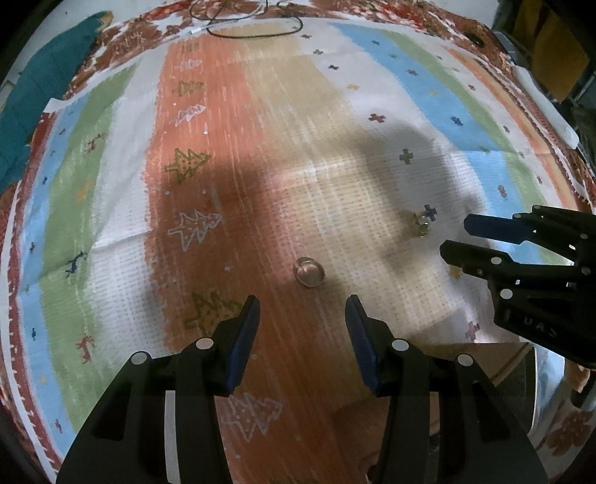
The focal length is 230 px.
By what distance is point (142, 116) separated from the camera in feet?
0.622

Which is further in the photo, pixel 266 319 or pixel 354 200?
pixel 354 200

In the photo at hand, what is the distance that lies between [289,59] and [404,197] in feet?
0.799

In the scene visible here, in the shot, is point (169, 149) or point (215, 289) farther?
point (169, 149)

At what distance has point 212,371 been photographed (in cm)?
6.7

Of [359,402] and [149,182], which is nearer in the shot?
[359,402]

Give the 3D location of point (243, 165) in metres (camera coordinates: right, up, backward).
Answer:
(-0.049, 0.066, -0.177)

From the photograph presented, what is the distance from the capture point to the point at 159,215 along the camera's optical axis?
0.156 m

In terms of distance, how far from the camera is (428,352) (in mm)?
145

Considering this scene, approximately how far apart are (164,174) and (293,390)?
19.7 cm

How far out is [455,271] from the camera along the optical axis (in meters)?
0.166

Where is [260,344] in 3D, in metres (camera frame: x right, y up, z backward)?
(-0.027, -0.063, -0.136)

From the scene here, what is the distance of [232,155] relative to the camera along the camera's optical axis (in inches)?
7.04

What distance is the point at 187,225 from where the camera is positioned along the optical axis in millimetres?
156

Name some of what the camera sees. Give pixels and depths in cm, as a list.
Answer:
- pale stone (421, 222): 17.6 cm

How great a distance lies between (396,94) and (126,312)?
1.191 feet

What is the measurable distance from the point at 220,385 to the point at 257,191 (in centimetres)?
14.0

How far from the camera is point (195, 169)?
6.77 inches
